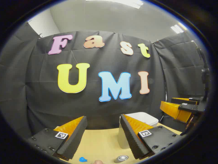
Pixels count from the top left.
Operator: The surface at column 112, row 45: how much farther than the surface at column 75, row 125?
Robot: The surface at column 112, row 45 is farther by 55 cm.
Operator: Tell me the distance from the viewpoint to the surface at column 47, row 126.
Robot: Its depth is about 49 cm.
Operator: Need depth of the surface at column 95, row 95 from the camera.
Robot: Somewhere near 61 cm.
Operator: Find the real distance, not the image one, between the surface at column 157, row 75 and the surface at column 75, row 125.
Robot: I get 85 cm.
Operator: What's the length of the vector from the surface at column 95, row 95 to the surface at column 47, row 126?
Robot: Around 82 cm, point to point.
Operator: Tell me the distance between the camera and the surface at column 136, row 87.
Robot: About 65 cm from the camera.
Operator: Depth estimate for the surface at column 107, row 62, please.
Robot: I'd say 62 cm.
